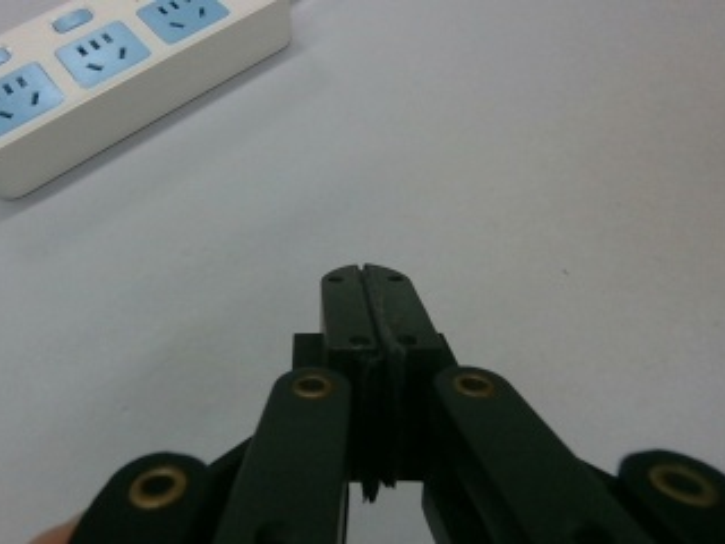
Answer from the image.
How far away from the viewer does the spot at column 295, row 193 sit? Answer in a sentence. The spot at column 295, row 193 lies at roughly 21.2 centimetres from the camera.
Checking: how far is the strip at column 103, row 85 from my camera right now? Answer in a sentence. Along the camera's viewing axis, the strip at column 103, row 85 is 20.0 centimetres out.
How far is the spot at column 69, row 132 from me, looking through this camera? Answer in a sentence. The depth of the spot at column 69, row 132 is 20.0 centimetres.
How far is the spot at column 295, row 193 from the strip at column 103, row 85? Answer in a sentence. The 3D distance between the spot at column 295, row 193 and the strip at column 103, row 85 comes to 9.4 centimetres.
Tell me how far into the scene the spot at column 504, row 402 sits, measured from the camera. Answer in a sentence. Seen from the camera, the spot at column 504, row 402 lies at a depth of 7.0 centimetres.
